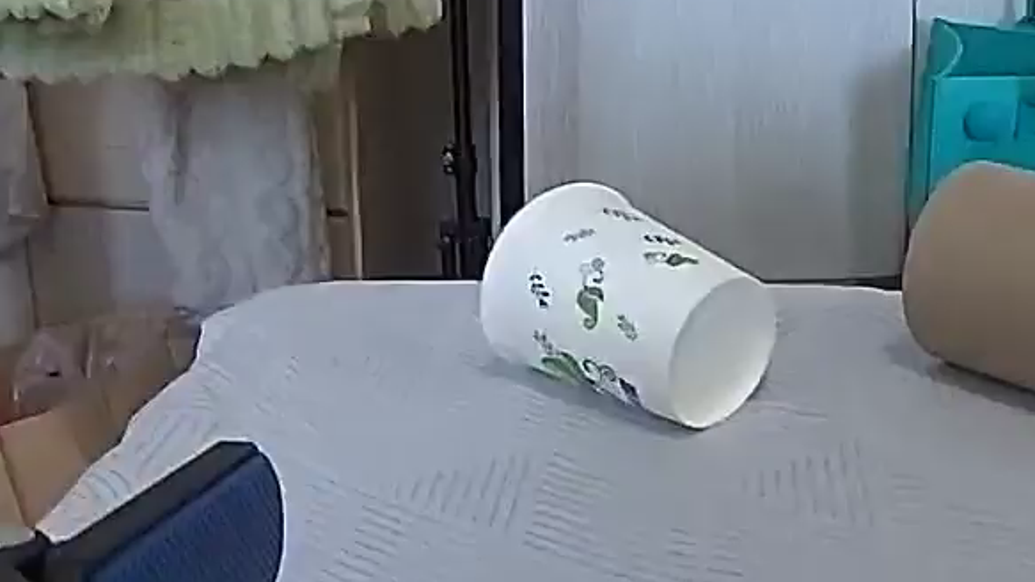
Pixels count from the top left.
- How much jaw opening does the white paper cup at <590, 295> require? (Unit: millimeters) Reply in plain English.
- Edge to edge, the white paper cup at <590, 295> spans 58 millimeters.
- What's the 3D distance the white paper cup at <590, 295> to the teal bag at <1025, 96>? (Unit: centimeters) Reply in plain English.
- A string stretched from the white paper cup at <590, 295> to the teal bag at <1025, 96> would measure 61.1 centimeters.
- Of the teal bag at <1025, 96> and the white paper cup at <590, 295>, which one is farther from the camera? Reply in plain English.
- Comparing how far the white paper cup at <590, 295> and the teal bag at <1025, 96> are from the camera, the farther is the teal bag.
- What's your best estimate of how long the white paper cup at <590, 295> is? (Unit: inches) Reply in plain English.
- Measured along its longest side, the white paper cup at <590, 295> is about 3.8 inches.
